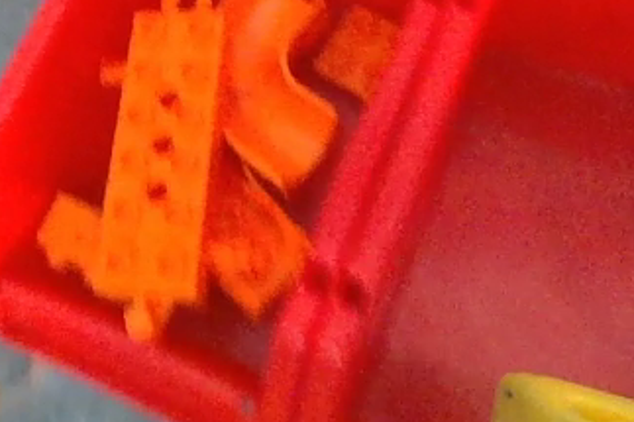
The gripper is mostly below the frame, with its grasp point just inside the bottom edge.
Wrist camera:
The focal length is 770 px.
fingertip plane to the orange studded lego at (x=354, y=59): 201 millimeters
the orange studded lego at (x=354, y=59) sideways correction: Right 42 millimeters
